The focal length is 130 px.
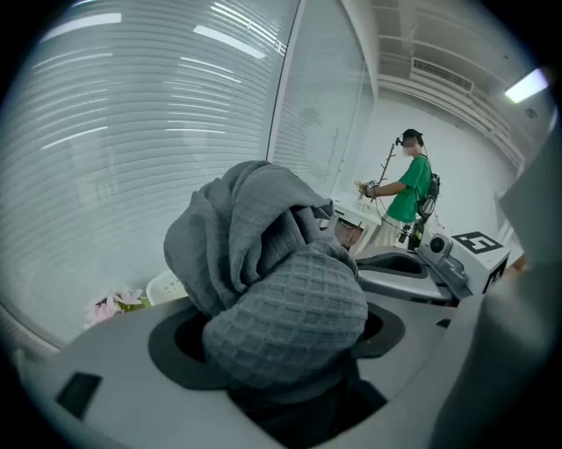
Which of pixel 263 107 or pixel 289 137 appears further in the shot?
pixel 289 137

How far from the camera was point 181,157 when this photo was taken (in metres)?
0.277

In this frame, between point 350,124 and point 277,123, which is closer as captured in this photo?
point 277,123

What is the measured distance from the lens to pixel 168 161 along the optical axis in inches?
10.04

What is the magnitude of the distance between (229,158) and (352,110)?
4.059 ft

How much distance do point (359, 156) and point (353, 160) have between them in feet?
1.456

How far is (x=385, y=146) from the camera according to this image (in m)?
1.620

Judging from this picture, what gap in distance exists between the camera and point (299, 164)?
68.3 centimetres

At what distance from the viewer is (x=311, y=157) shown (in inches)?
28.90

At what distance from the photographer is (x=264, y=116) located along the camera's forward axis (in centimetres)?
38.9

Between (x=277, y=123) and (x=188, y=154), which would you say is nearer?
(x=188, y=154)

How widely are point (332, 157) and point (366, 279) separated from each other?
1.122m

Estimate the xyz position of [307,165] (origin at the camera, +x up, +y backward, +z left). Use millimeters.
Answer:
(364, -749, -160)

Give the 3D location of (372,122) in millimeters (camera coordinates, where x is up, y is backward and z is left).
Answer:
(1671, -1559, -1474)

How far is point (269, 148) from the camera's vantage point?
1.512 feet

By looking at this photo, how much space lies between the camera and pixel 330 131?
76.3 cm

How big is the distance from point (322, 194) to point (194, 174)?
1.059 meters

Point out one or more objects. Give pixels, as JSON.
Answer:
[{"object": "grey cloth", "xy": [282, 298]}]
